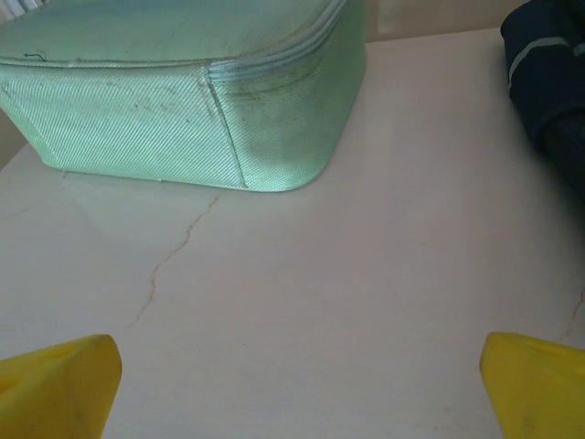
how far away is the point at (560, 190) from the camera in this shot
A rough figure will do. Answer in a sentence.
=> By my estimate, the point at (560, 190) is 20 cm from the camera.
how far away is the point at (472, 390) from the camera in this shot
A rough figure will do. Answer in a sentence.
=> By my estimate, the point at (472, 390) is 14 cm from the camera.
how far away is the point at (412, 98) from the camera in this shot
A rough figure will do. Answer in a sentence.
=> By my estimate, the point at (412, 98) is 30 cm from the camera.
